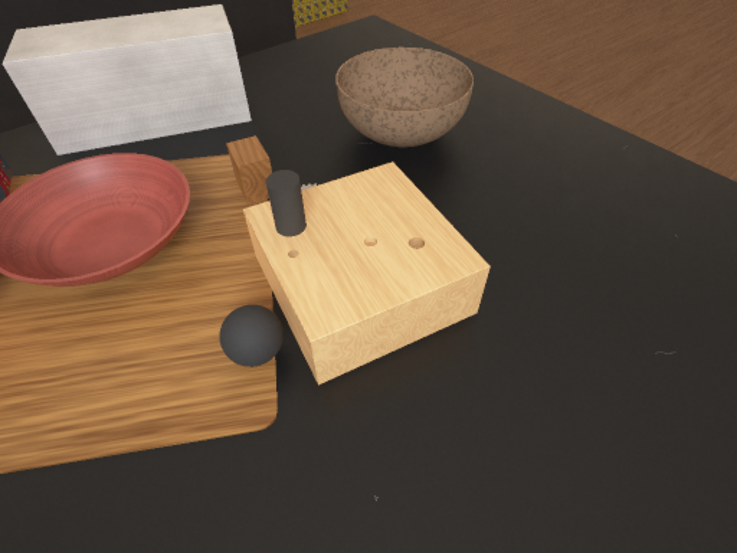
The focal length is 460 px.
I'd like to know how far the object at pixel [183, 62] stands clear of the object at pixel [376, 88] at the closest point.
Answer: 9.9 centimeters.
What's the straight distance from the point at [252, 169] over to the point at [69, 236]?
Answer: 16.0 centimeters.
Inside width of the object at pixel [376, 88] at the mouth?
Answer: 13.0 centimeters.
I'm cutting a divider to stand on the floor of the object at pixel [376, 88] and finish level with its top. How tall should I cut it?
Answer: 5.3 centimeters.
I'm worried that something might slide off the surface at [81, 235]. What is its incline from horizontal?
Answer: 0 degrees.
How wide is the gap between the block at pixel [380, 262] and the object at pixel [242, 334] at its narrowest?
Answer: 0.7 centimeters.
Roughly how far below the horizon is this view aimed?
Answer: 49 degrees.
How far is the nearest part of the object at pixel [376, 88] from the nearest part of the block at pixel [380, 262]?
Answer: 6.2 centimeters.
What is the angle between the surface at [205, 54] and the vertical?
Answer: 0 degrees.
